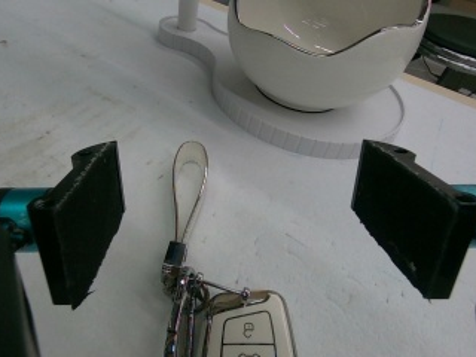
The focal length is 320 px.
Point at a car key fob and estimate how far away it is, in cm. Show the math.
Pixel: (249, 326)
Endpoints: (207, 323), (289, 323)
Apparent size = 289 - 207 = 82 px
Physical size ≈ 3.3 cm
Depth = focal length · physical size / apparent size = 320 · 3.3 / 82 = 12.9 cm
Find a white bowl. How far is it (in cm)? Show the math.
Pixel: (336, 70)
Endpoints: (235, 55), (412, 55)
Apparent size = 412 - 235 = 177 px
Physical size ≈ 11.4 cm
Depth = focal length · physical size / apparent size = 320 · 11.4 / 177 = 20.6 cm
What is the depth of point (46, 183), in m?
0.184
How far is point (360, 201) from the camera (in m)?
0.112
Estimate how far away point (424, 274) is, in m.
0.082
